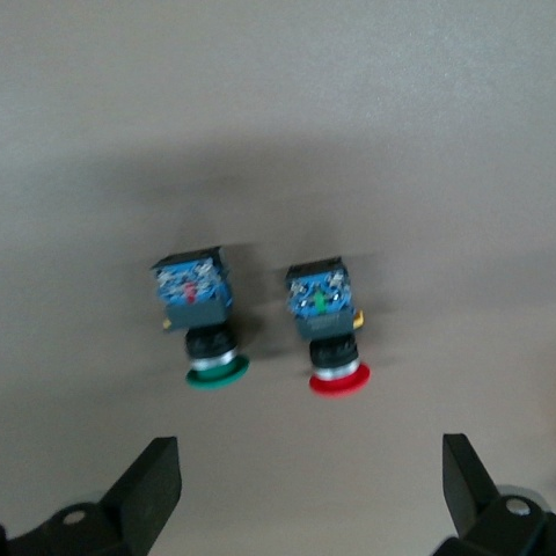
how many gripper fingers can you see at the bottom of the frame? Two
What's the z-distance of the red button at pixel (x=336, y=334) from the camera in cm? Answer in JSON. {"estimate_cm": 26.1}
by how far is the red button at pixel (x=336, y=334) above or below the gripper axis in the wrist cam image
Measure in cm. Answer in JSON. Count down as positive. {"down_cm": -1.7}
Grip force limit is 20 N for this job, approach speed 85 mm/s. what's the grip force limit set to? 20 N
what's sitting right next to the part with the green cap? A similar part with a red cap is next to it, on the right.
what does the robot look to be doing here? Probably approaching to pick up a part
